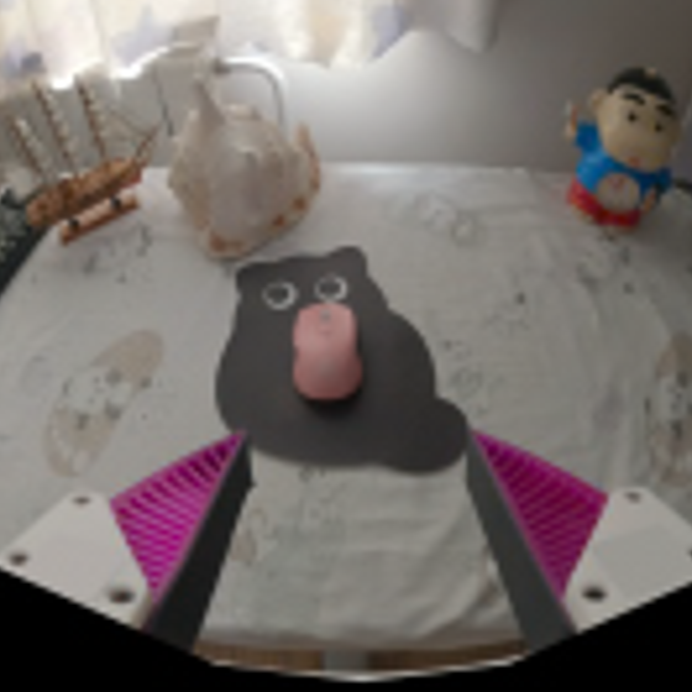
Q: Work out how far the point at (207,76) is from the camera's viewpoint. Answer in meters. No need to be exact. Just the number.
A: 0.67
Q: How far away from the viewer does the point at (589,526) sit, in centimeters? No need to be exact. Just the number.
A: 9
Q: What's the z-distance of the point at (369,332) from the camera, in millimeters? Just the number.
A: 488
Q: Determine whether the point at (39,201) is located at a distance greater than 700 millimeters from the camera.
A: nope
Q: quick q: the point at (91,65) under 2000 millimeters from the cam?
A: yep
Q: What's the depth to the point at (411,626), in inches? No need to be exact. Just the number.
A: 13
